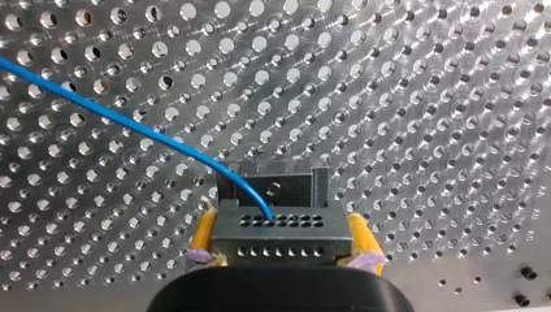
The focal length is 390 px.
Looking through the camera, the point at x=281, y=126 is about 262 millimeters away.
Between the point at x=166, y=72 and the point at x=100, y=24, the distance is 45 millimeters.
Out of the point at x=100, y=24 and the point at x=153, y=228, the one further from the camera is the point at x=153, y=228.
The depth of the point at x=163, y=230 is 292 millimeters.
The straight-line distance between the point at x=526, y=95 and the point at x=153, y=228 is 276 millimeters.
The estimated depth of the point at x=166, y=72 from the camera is 243 millimeters.
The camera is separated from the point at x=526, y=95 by 261 millimeters.
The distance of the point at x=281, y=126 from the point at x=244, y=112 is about 26 millimeters.
